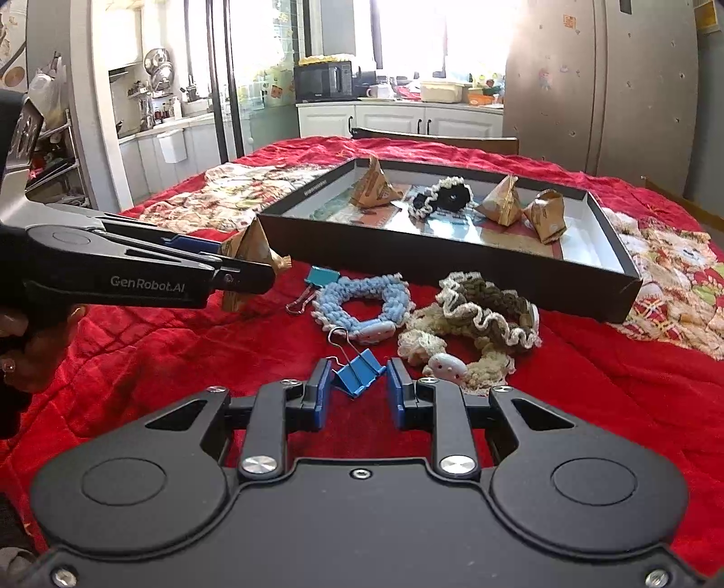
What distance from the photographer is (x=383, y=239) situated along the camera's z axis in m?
0.248

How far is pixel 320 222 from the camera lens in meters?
0.263

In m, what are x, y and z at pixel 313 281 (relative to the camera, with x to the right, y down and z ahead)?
(-0.035, -0.002, 0.258)

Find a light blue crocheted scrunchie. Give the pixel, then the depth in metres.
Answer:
[362, 299], 0.238 metres

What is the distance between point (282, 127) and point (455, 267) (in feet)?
7.427

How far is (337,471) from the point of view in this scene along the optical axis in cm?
5.5

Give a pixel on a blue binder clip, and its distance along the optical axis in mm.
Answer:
(358, 373), 141 mm

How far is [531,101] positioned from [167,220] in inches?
54.70

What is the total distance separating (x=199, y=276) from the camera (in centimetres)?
13.6

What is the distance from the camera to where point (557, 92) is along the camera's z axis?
3.422ft

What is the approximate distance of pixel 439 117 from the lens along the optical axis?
168.9 cm

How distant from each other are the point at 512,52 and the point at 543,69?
5.71 inches

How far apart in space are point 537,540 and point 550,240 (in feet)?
1.040

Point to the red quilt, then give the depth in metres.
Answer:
(159, 362), 0.183 metres

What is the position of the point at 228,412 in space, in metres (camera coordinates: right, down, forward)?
(-0.035, 0.034, 0.081)

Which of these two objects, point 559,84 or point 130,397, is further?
point 559,84

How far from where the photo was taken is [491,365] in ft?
0.564

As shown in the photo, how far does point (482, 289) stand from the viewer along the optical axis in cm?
21.3

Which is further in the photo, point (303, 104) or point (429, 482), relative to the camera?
point (303, 104)

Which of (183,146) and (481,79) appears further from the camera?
(183,146)
